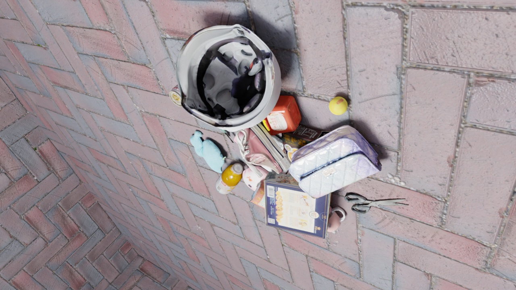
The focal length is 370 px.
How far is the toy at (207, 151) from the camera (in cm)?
127.8
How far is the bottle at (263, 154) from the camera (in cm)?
107.5
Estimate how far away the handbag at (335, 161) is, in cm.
87.8
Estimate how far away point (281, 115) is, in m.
0.871
